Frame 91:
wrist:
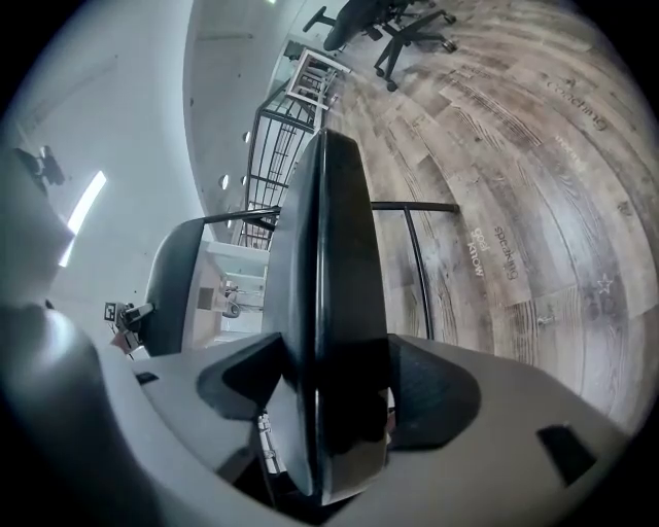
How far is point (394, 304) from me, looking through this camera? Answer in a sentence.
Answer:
The estimated depth of point (394, 304) from the camera is 0.496 m.
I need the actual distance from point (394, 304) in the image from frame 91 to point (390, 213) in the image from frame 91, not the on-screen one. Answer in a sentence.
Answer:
Measured in 3D, the distance from point (394, 304) in the image from frame 91 to point (390, 213) in the image from frame 91 is 0.348 m.
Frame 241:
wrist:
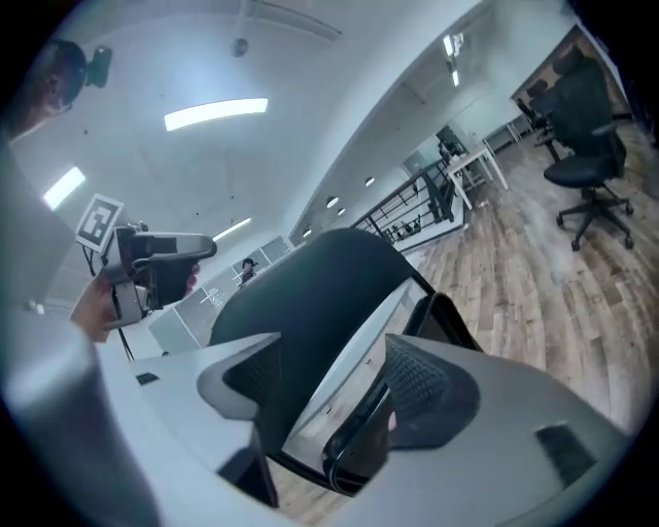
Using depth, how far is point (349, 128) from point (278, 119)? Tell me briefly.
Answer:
The 3D distance between point (349, 128) and point (278, 119) comes to 1.535 m.
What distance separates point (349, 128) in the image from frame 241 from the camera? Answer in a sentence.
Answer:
The distance between the lens and point (349, 128) in the image from frame 241 is 2.185 m.
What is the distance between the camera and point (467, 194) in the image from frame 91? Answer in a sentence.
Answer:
Looking through the camera, point (467, 194) in the image from frame 91 is about 0.316 m away.
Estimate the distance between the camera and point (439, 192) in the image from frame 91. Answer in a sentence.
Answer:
The distance from the camera to point (439, 192) in the image from frame 91 comes out to 0.397 m.
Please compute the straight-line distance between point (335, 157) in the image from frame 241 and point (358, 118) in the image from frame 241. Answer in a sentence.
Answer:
Point (335, 157) in the image from frame 241 and point (358, 118) in the image from frame 241 are 0.885 m apart.
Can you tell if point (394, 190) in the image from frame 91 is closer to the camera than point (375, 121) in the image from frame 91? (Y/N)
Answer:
Y
